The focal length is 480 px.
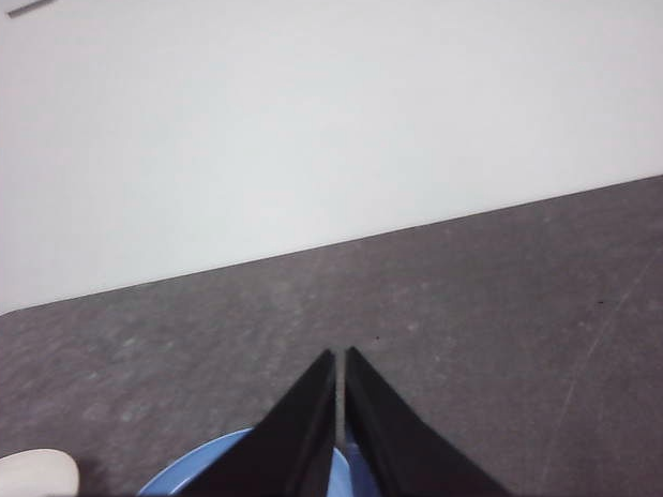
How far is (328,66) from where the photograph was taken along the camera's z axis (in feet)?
2.311

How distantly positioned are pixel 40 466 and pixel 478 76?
69.6 centimetres

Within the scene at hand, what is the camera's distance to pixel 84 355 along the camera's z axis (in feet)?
2.317

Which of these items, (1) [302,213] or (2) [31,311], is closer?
(1) [302,213]

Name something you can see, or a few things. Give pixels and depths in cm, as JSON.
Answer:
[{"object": "blue plate", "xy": [187, 467], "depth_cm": 41.1}, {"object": "white plate", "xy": [29, 472], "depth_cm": 44.4}]

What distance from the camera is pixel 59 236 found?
2.899ft

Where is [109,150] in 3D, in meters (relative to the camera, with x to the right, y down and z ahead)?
(-0.363, -0.161, 0.800)

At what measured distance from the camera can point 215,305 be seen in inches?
28.90

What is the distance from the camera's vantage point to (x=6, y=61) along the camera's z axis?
0.753m

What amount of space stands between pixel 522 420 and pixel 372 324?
0.713 feet

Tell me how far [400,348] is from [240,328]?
0.238m

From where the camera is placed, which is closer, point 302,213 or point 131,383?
point 131,383

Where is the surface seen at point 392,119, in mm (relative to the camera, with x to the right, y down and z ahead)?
(92, -195, 727)

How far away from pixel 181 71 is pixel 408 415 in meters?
0.748

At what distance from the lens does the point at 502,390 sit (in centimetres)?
41.8

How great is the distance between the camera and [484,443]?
0.373m

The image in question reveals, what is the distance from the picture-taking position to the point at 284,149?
0.765 metres
